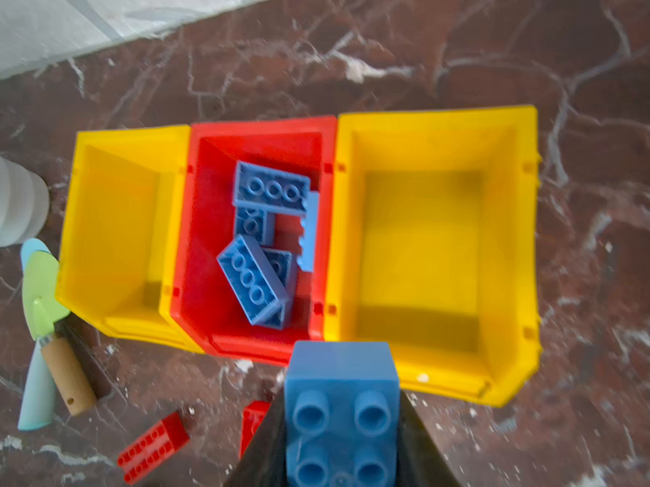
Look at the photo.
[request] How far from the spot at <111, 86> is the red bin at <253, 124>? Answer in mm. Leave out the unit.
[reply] 290
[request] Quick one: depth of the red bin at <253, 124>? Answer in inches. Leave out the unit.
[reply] 8.2
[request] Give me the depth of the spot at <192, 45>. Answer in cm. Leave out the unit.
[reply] 33.5
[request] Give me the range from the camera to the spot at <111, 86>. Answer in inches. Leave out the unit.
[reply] 14.4
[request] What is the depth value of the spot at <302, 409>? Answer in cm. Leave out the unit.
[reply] 7.2
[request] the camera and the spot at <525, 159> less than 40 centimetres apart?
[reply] yes
